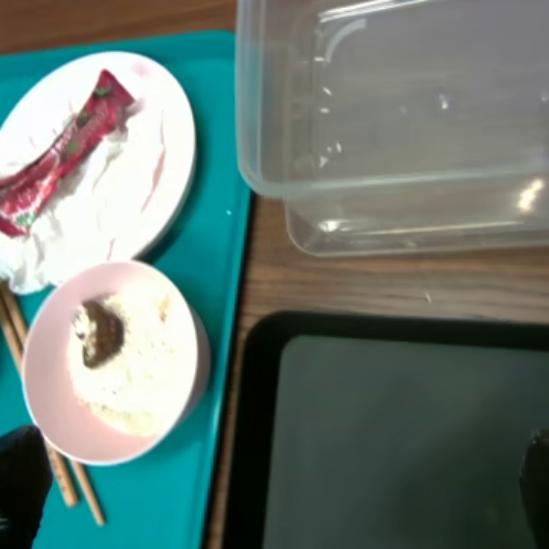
How far is the thin wooden chopstick near <3, 296> from where the picture was taken?
A. 6.9 in
B. 31.7 in
C. 14.8 in
Answer: C
Is the bowl near <89, 441> beyond where the jaws end up after a 3 in advance along their pointing direction?
A. Yes
B. No
Answer: A
I need to center on the thin wooden chopstick near <3, 296>. Shift left or right?
A. left
B. right
Answer: A
Need the left-right offset of the bowl near <89, 441> wrt the fingertips.
A. left 4.6 in
B. right 4.6 in
Answer: A
